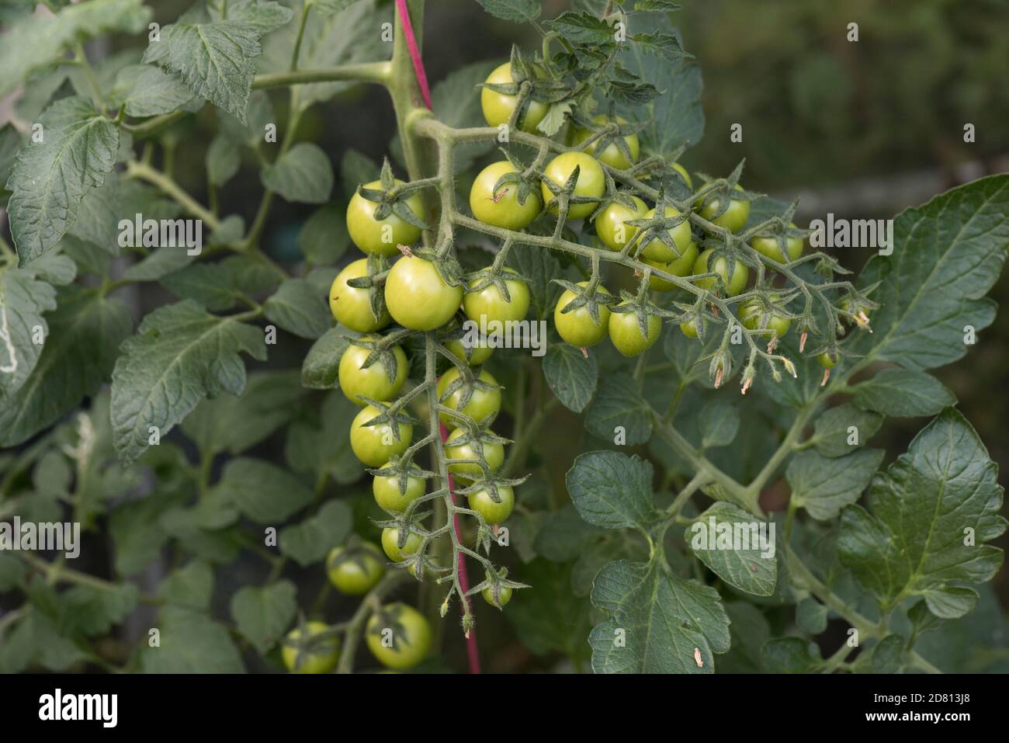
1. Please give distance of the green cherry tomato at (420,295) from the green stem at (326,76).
12.6 centimeters.
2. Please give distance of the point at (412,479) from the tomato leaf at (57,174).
16.3 centimeters.
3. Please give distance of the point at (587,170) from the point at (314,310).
14.3 centimeters.
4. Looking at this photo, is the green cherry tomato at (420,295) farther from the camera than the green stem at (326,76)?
Nope.
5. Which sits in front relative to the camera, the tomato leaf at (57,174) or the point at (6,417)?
The tomato leaf at (57,174).
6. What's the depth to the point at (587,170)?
46.5 centimeters.
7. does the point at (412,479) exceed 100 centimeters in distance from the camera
Nope.
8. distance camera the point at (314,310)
55.6 centimeters.
